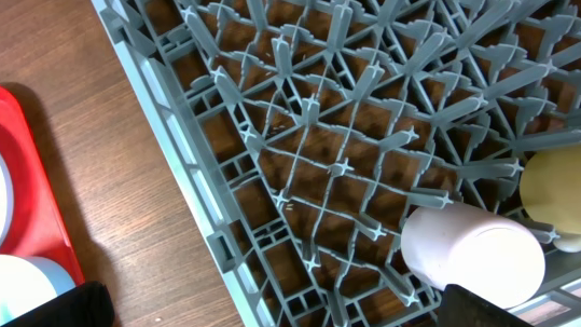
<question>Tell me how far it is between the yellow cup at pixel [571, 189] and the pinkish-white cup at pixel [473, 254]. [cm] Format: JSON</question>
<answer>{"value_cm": 10.3}</answer>
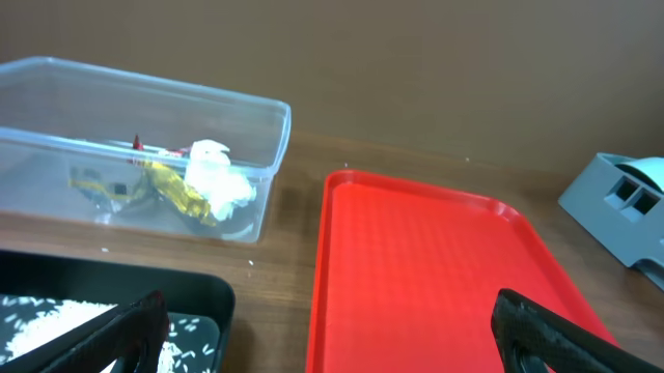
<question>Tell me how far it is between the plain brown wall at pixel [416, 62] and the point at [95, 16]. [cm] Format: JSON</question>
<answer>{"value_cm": 50.3}</answer>
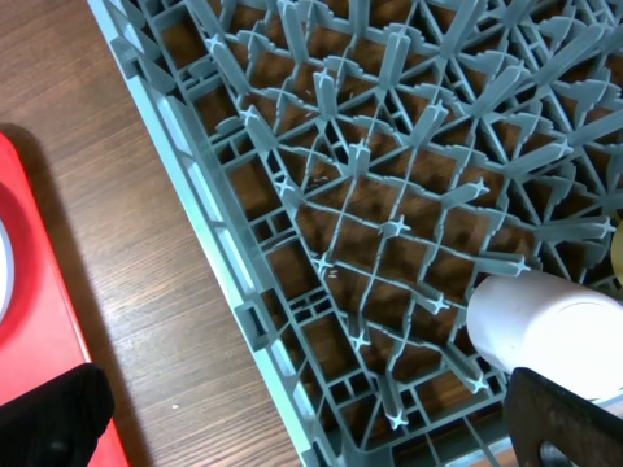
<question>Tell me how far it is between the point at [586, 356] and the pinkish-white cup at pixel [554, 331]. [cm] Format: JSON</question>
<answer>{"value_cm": 1.9}</answer>
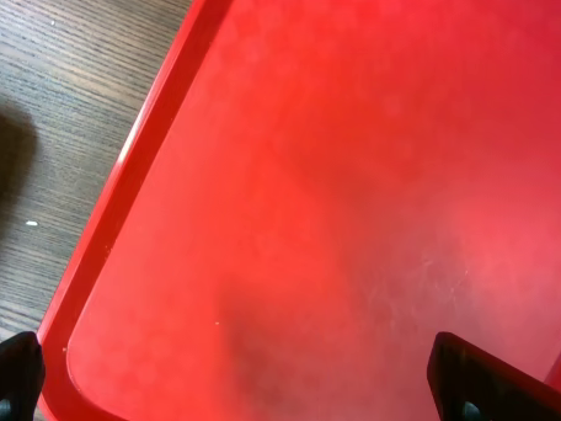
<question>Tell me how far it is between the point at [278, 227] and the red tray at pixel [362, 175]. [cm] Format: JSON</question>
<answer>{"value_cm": 5.5}</answer>
